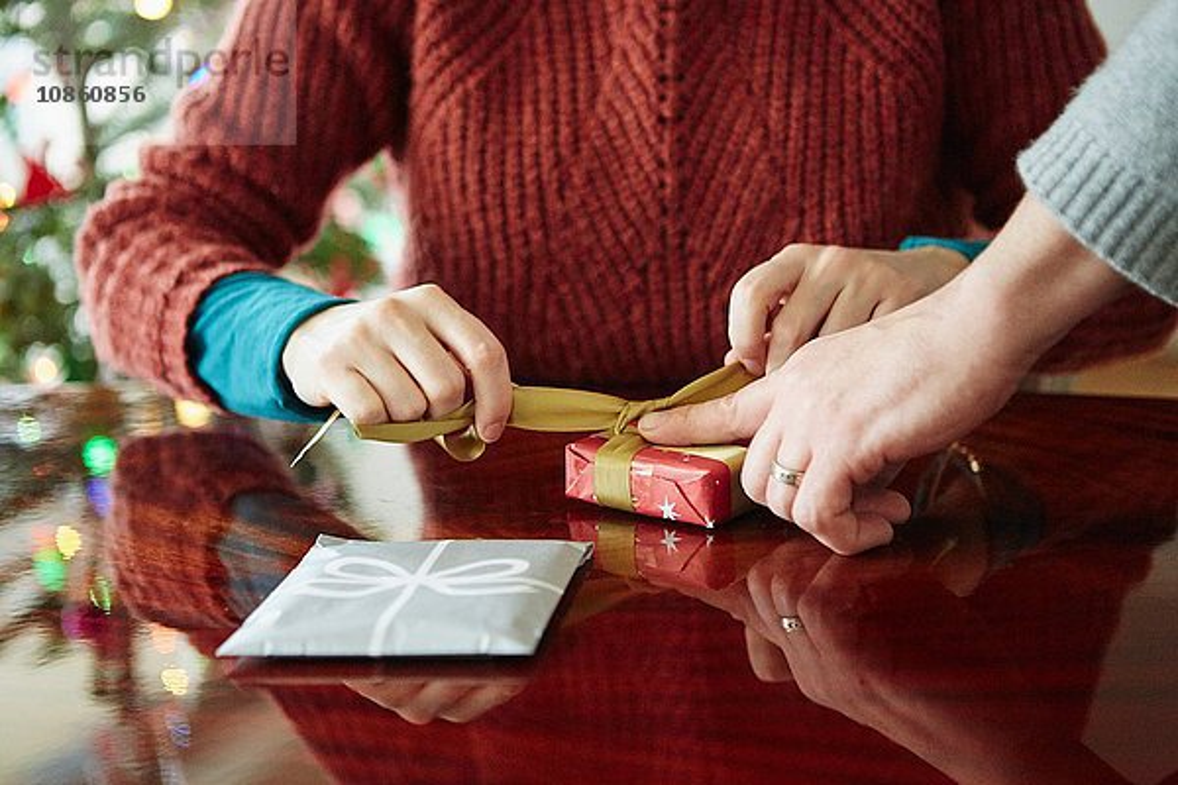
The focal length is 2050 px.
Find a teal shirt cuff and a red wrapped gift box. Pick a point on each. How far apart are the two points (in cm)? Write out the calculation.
Teal shirt cuff: pixel (254, 344), depth: about 102.8 cm
Red wrapped gift box: pixel (668, 481), depth: about 87.9 cm
Difference across the image: about 21.1 cm
Depth difference = 102.8 - 87.9 = 14.9 cm
Distance = sqrt(difference across the image^2 + depth difference^2) = sqrt(21.1^2 + 14.9^2) = 25.8 cm
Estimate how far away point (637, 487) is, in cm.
88.8
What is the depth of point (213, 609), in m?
0.792
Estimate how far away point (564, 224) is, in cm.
121.4
